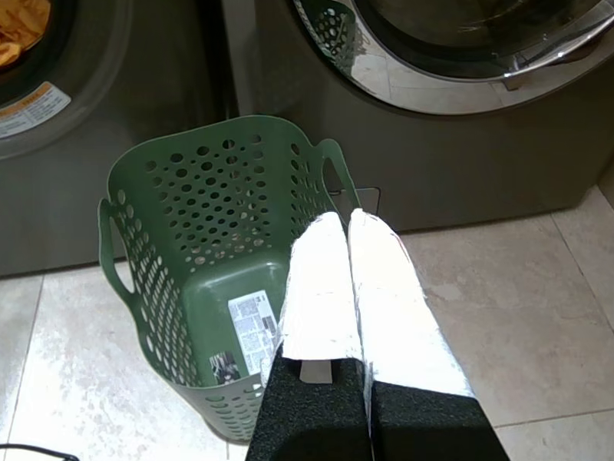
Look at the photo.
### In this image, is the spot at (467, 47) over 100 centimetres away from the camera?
No.

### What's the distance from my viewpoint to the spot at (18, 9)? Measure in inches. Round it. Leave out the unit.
29

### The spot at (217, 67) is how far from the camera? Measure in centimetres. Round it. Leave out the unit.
71

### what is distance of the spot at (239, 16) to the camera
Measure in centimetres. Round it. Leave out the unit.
61

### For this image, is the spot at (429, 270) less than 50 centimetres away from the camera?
No.

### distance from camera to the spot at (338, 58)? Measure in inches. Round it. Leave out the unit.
25

